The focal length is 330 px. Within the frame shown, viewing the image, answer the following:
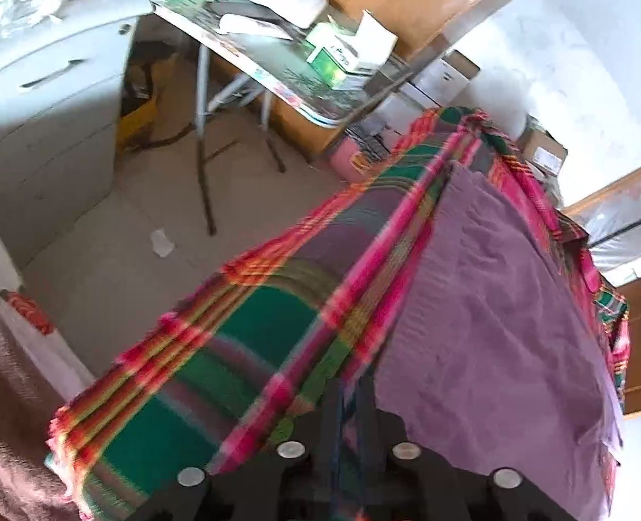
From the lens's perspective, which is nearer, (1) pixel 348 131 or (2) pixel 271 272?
(2) pixel 271 272

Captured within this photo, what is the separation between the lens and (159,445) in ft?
0.323

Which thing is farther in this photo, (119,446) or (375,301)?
(375,301)

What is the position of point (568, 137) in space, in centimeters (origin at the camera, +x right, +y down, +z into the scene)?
(110.0, -61.3, 108.4)

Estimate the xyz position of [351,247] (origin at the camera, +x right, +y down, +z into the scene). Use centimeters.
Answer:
(1.8, -0.8, 19.0)

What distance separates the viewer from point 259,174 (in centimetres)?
108.6

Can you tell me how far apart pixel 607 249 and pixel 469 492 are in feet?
7.378

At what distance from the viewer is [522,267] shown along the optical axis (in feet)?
0.994

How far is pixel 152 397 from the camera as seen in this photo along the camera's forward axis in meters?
0.111

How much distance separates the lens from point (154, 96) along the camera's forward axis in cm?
75.1

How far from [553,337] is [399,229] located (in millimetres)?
232

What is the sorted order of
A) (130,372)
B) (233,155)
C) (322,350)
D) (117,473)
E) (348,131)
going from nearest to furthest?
(117,473), (130,372), (322,350), (233,155), (348,131)

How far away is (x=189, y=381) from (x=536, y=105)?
1.594 m

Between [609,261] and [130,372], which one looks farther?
[609,261]

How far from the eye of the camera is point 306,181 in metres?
1.206

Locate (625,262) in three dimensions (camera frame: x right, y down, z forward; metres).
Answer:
(1.945, -0.070, 1.395)

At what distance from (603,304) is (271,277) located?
2.529ft

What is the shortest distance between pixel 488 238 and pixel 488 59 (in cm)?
134.8

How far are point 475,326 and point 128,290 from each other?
797mm

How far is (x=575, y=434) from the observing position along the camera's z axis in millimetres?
248

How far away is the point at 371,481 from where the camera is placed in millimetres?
64

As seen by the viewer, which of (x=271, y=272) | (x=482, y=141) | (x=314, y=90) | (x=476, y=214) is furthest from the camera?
(x=314, y=90)

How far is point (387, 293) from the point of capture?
0.190m
